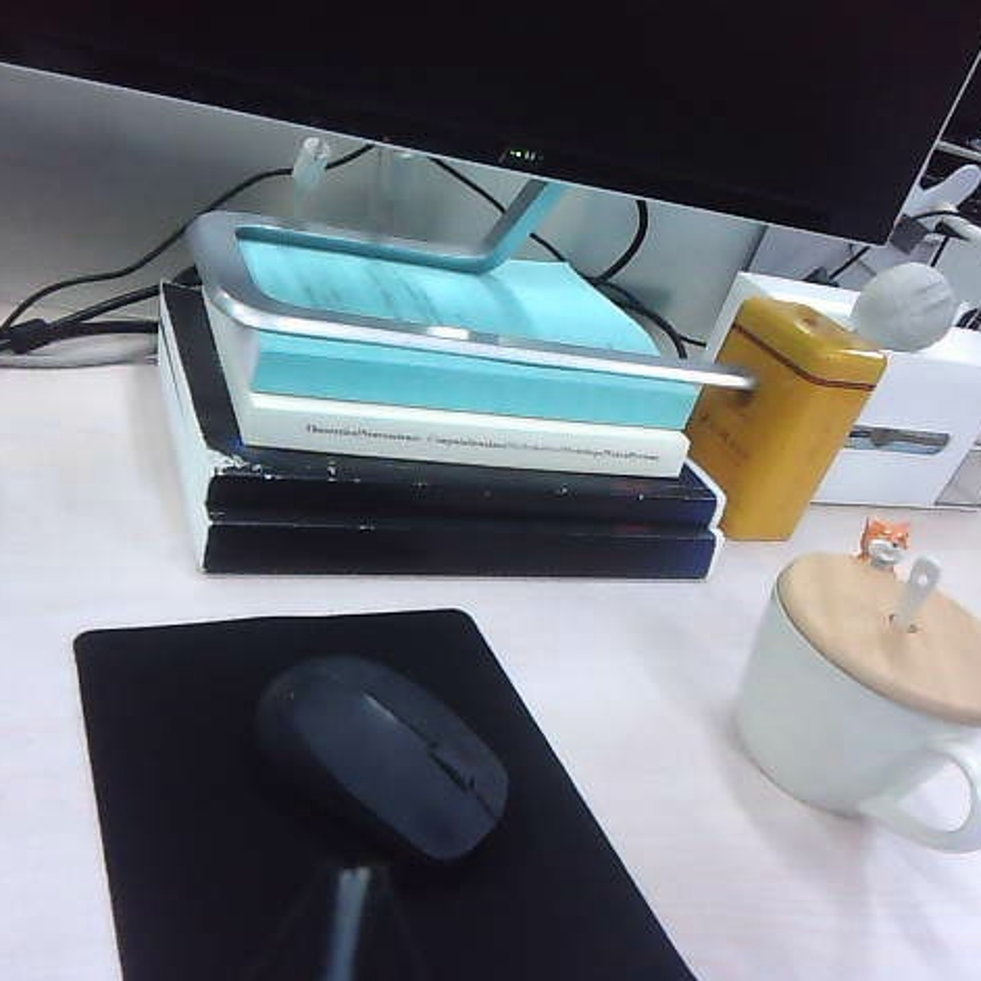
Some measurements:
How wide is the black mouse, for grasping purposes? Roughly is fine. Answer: 5 centimeters
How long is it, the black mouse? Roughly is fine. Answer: 9 centimeters
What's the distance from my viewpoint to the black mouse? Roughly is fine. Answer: 33 centimeters
